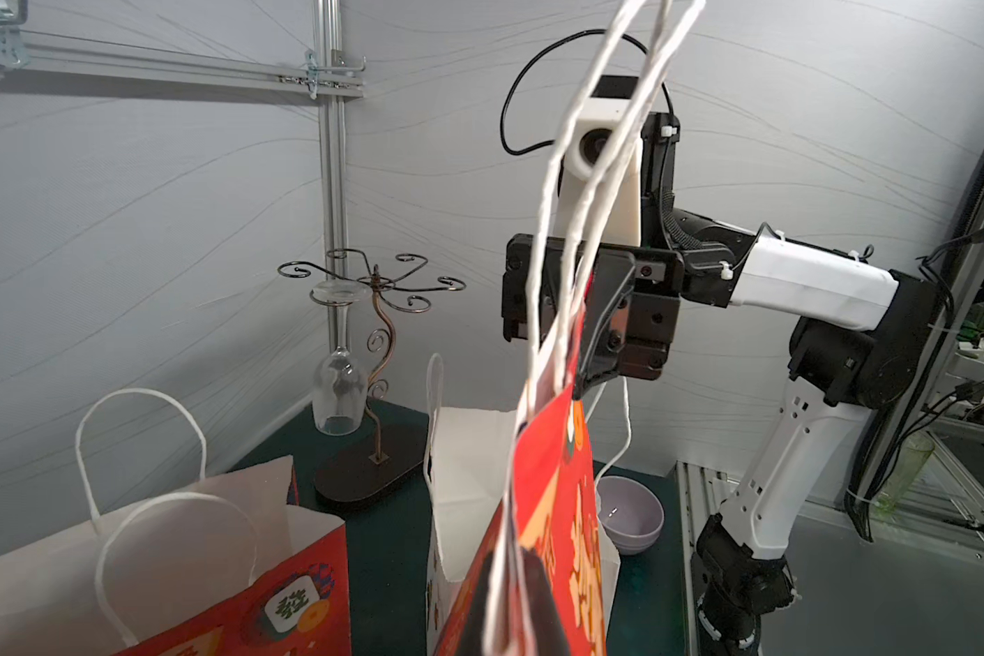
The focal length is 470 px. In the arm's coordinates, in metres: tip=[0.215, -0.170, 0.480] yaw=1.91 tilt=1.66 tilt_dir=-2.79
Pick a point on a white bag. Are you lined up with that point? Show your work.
White bag: at (49, 626)
Going straight down, the gripper lands at: (509, 579)
Error right in the image ≈ -0.258 m
Error up in the image ≈ 0.123 m, after correcting for the viewing angle (in raw pixels, the point is below the landing spot)
Image right, in the arm's axes = (cos(yaw), sin(yaw)) = (cos(1.91), sin(1.91)) = (-0.333, 0.943)
Image up, in the arm's axes = (-sin(yaw), cos(yaw)) = (-0.943, -0.333)
Move = error right * image right + error up * image up = -0.258 * (-0.333, 0.943) + 0.123 * (-0.943, -0.333) = (-0.030, -0.284) m
Goal = tip + move = (0.215, -0.170) + (-0.030, -0.284) = (0.185, -0.454) m
Length of the move = sqrt((-0.030)^2 + (-0.284)^2) = 0.286 m
Lined up (within 0.02 m)? 0.286 >= 0.02, so no
